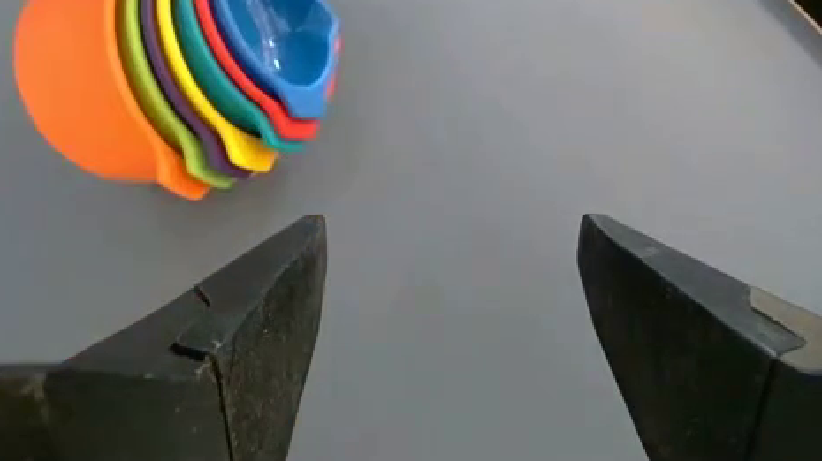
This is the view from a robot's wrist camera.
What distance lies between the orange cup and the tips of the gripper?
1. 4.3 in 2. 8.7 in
1. 4.3 in
